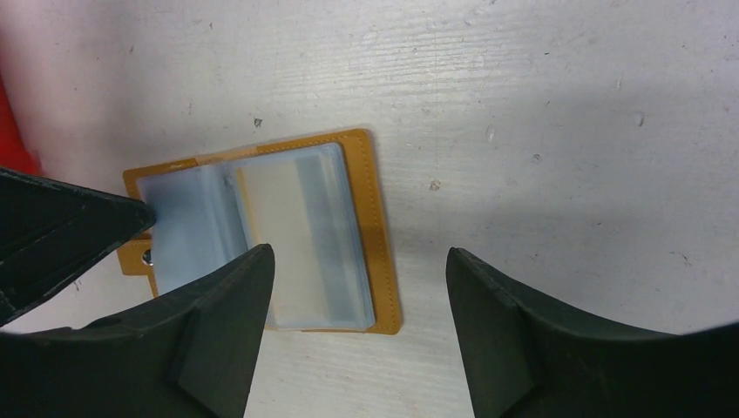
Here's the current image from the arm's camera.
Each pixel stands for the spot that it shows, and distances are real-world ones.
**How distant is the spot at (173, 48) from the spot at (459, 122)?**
15.2 cm

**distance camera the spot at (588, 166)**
15.0 cm

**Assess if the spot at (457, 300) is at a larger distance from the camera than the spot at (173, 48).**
no

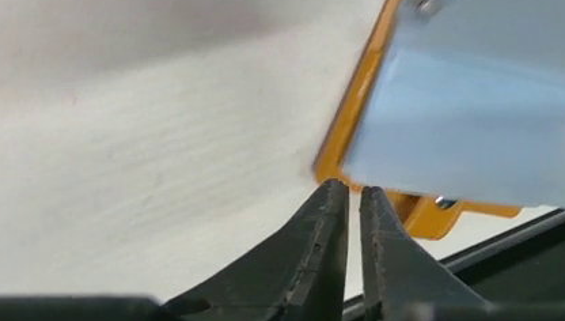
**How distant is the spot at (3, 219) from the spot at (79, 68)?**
5.9 cm

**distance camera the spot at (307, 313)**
8.0 cm

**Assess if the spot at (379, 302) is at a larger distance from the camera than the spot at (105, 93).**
no

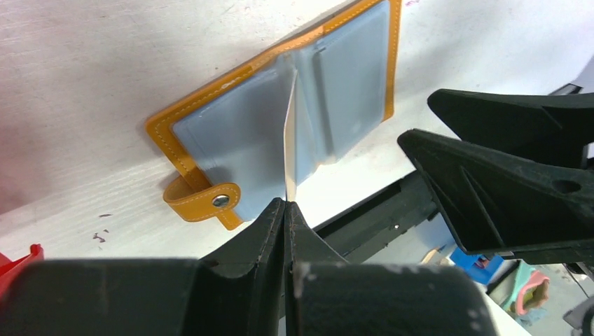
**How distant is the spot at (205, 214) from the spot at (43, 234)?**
7.6 cm

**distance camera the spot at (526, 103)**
17.8 cm

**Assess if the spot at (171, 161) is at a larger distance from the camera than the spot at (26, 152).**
yes

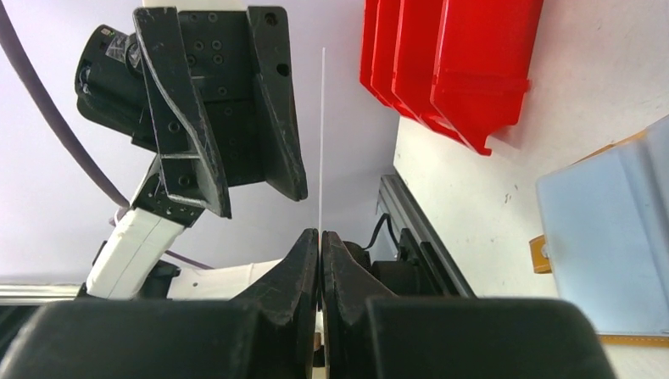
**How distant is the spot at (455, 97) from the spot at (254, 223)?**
57.3 cm

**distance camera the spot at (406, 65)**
37.8 cm

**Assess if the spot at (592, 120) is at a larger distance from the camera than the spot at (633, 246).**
yes

